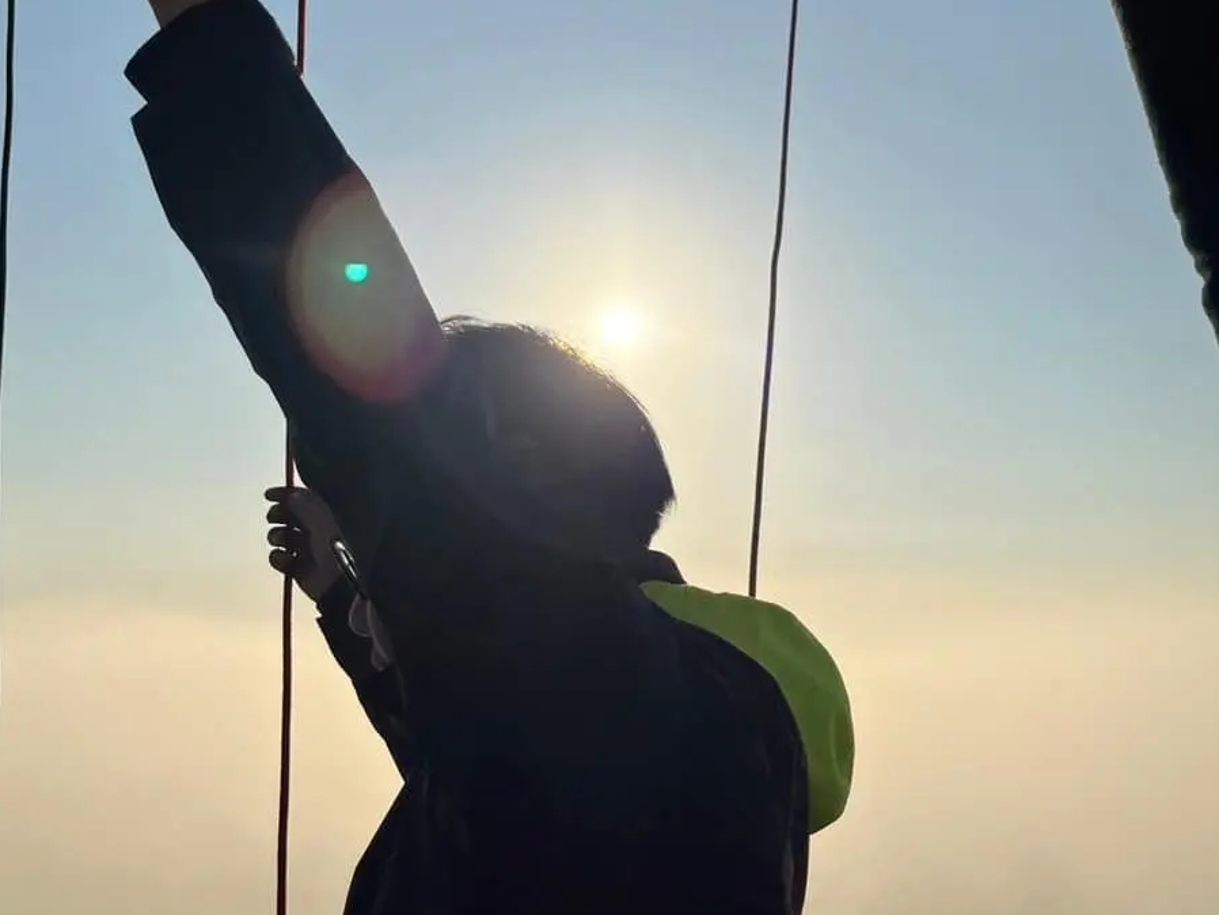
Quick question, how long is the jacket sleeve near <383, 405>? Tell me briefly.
0.59 metres.
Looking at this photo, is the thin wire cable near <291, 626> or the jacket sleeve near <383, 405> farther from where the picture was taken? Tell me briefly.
The thin wire cable is further.
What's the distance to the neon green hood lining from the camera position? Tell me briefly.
Around 1.97 metres.
